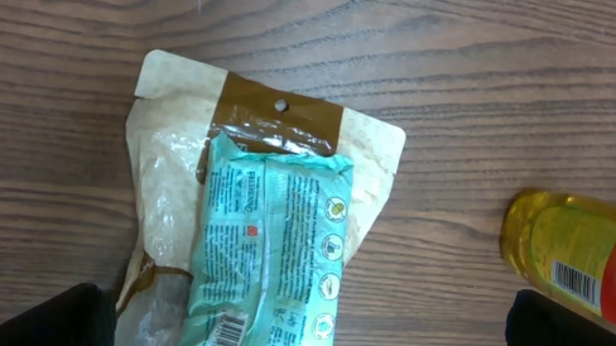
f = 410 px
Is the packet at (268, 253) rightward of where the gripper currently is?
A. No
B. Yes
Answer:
A. No
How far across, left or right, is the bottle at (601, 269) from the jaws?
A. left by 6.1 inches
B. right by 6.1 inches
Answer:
B. right by 6.1 inches
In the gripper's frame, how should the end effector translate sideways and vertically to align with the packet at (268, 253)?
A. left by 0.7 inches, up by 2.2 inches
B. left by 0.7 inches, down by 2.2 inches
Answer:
B. left by 0.7 inches, down by 2.2 inches
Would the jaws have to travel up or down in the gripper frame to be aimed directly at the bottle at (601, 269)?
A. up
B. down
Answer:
B. down
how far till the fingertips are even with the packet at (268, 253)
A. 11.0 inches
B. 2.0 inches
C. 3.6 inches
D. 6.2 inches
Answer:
C. 3.6 inches
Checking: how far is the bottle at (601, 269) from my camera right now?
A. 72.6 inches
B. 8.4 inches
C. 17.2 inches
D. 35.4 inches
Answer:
B. 8.4 inches
